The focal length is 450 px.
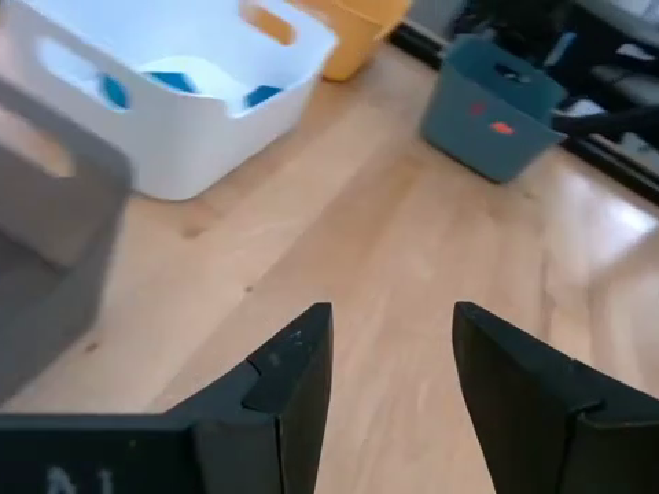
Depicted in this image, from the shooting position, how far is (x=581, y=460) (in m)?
0.055

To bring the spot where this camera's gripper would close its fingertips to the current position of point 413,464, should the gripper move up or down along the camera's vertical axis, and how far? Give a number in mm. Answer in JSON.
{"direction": "down", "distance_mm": 88}

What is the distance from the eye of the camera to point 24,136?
0.891ft

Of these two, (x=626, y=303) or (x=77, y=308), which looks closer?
(x=77, y=308)

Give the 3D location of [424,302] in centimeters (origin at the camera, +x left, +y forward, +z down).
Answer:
(-6.6, 30.3, 3.8)

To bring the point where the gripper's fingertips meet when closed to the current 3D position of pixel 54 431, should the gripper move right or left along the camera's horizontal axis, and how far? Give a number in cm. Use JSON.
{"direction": "left", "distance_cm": 3.7}

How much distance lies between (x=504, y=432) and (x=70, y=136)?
184 mm

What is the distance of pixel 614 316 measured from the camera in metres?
0.384

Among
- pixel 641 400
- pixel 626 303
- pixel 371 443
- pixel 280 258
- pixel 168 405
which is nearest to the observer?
pixel 641 400

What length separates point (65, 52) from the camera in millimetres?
246

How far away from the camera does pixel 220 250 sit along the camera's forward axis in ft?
0.880

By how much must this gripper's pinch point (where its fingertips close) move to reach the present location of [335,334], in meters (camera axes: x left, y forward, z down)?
(0.011, 0.148, 0.030)

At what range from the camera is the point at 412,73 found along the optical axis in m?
0.610

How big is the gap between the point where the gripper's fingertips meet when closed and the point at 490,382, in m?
0.032

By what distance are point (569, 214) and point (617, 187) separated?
0.195 m

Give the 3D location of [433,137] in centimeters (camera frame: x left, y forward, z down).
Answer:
(-11.0, 46.7, -11.5)

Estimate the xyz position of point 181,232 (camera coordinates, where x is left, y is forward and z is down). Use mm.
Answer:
(87, 266, -8)

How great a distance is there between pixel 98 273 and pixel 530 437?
164 mm

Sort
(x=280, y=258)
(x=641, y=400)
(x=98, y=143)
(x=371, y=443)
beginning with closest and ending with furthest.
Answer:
(x=641, y=400), (x=98, y=143), (x=371, y=443), (x=280, y=258)

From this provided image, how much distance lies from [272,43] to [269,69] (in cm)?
2.2

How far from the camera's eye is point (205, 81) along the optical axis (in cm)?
38.6

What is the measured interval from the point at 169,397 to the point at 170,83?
0.240m

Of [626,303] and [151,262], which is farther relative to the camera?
[626,303]

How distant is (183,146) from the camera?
24.6 centimetres

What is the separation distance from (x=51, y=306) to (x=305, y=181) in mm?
218

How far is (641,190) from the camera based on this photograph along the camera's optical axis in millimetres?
633
